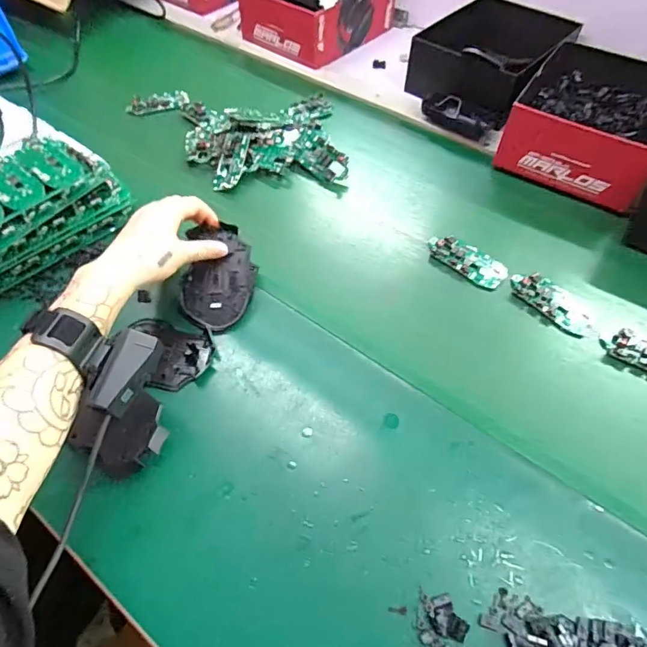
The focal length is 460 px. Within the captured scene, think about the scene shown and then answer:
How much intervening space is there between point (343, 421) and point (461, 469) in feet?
0.376

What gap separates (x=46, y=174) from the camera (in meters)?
0.532

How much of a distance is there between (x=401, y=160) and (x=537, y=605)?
1.859 feet

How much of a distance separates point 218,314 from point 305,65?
54.8 cm

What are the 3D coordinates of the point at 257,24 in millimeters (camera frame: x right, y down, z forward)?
(-120, -543, 832)

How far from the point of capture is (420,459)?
418mm

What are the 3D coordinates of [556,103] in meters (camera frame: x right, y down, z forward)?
(0.348, -0.328, 0.684)

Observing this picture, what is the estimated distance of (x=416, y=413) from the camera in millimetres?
443

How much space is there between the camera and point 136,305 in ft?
1.656

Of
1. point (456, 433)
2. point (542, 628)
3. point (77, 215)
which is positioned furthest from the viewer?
point (77, 215)

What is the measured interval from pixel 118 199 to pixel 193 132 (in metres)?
0.198

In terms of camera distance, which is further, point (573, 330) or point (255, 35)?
point (255, 35)

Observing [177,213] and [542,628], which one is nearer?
[542,628]

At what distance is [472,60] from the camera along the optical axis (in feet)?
2.198

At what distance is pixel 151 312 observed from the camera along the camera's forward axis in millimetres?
507

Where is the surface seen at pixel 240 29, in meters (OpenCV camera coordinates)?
(-0.159, -0.566, 0.882)

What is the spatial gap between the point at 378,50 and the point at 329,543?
0.852m

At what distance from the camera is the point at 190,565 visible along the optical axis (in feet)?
1.230

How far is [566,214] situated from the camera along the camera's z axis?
612mm

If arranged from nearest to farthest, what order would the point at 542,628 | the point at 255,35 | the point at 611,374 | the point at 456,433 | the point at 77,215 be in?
1. the point at 542,628
2. the point at 456,433
3. the point at 611,374
4. the point at 77,215
5. the point at 255,35

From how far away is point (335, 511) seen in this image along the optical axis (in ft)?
1.295

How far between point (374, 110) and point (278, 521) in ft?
2.106
